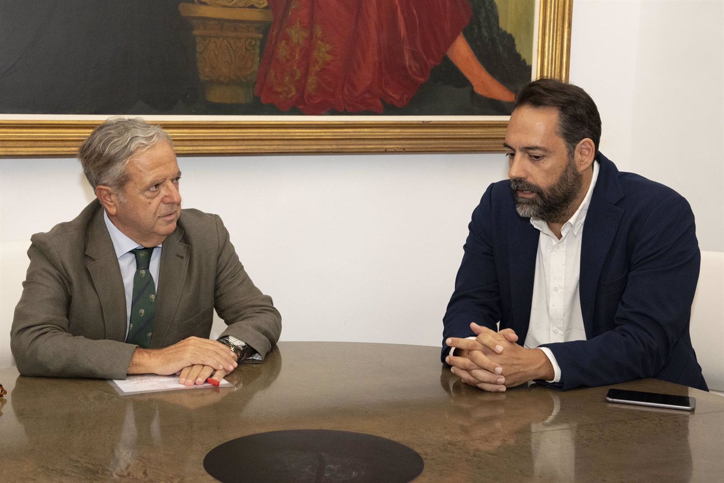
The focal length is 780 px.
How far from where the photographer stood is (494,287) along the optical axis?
2.75 meters

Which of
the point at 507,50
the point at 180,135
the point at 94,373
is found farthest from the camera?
the point at 507,50

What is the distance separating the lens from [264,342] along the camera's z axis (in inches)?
93.8

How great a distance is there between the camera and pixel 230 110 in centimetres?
332

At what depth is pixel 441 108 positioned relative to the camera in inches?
146

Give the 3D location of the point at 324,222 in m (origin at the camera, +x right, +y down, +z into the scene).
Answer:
(-0.18, -0.09, 3.66)

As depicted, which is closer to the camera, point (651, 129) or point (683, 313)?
point (683, 313)

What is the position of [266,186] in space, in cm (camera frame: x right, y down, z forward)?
(-43, -25, 353)

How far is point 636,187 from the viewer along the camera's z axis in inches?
100.0

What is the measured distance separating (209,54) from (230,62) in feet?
0.31

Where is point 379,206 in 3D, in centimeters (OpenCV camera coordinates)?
(8, -17, 375)

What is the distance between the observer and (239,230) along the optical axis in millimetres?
3512

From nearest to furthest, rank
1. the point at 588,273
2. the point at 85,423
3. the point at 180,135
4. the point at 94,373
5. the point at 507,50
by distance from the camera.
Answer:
the point at 85,423, the point at 94,373, the point at 588,273, the point at 180,135, the point at 507,50

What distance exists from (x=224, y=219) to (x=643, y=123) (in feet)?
7.39

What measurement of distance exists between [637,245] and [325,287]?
1668 mm

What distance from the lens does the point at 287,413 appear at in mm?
1838

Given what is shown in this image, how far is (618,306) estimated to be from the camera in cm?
243

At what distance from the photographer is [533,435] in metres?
1.70

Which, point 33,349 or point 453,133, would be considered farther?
point 453,133

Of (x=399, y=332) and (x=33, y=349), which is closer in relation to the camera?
(x=33, y=349)

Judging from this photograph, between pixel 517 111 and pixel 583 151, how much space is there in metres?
0.26

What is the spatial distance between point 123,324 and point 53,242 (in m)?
0.34

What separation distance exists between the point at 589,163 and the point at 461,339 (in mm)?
797
